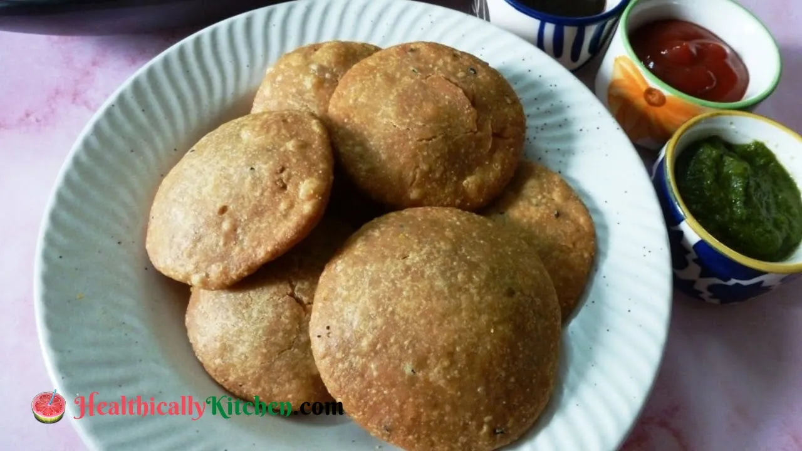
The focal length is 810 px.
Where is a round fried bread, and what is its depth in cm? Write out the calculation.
Location: (426, 128)
Opposite edges: (329, 107), (522, 147)
Size in the image = √((522 - 329)² + (147 - 107)²) = 197 px
Real size ≈ 7.8 cm
Depth = focal length × real size / size in the image = 810 × 7.8 / 197 = 32.1 cm
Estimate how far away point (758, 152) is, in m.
0.352
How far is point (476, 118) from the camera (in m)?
0.322
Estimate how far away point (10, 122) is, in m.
0.396
